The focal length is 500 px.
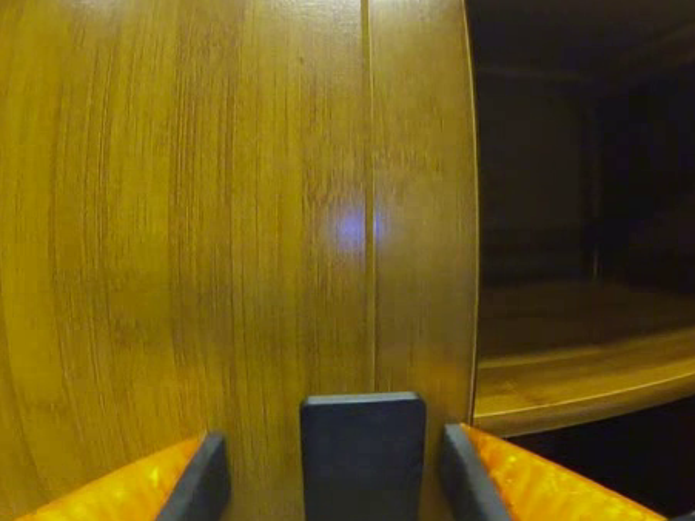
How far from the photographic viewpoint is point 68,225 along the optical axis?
5.31 inches

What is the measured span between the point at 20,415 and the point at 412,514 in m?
0.14

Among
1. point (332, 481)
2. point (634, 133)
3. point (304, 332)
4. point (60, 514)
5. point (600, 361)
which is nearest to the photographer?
point (60, 514)

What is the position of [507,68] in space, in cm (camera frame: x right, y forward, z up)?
(16.8, 45.2, 22.0)

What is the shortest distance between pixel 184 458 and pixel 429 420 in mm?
77

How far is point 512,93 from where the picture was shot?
0.48m

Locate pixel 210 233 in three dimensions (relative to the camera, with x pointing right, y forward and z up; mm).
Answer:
(-40, 140, 9)

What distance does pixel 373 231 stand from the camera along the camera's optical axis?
143 mm

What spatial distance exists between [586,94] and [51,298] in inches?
21.63

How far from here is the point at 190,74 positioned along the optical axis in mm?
133

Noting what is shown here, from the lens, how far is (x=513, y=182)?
50.3 centimetres

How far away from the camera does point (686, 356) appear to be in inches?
7.99

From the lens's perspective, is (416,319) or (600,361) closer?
(416,319)

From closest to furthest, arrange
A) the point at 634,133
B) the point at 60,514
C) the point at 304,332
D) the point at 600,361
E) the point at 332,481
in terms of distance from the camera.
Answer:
the point at 60,514, the point at 332,481, the point at 304,332, the point at 600,361, the point at 634,133

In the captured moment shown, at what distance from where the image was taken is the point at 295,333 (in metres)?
0.14

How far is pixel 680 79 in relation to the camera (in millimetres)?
339

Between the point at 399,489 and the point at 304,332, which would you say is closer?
the point at 399,489

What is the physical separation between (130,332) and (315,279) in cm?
6.1

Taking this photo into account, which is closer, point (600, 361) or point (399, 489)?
point (399, 489)

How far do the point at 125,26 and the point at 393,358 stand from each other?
146mm

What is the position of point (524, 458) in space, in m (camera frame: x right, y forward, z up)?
(0.048, 0.118, -0.061)

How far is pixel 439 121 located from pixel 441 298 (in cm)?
6.1

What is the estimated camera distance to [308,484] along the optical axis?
0.12 metres
